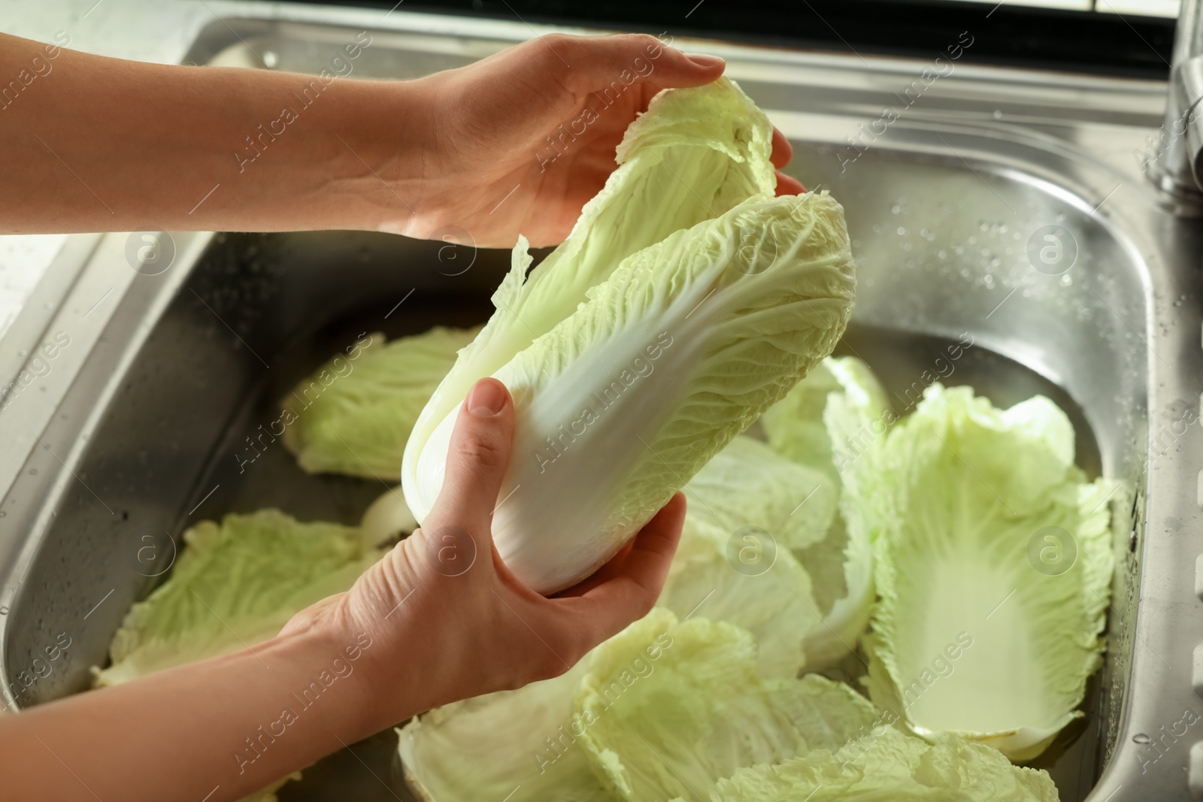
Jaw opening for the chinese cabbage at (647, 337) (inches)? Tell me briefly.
To fit around the chinese cabbage at (647, 337), the fingers should spread 4 inches.
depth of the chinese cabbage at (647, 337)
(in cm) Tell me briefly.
The distance from the camera to the chinese cabbage at (647, 337) is 46 centimeters.
